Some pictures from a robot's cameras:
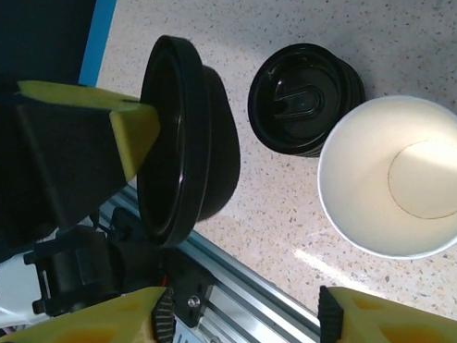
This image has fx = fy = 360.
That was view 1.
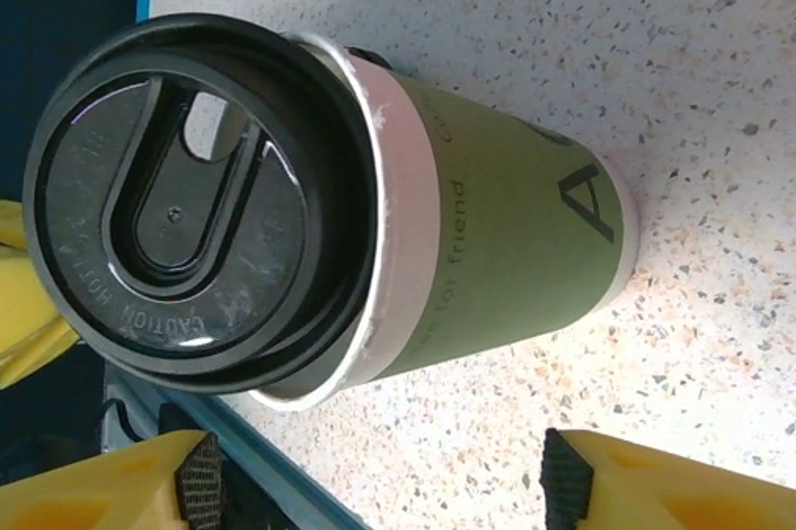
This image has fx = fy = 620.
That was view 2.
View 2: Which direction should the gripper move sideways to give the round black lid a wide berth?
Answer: right
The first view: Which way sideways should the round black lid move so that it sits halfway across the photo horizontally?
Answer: left
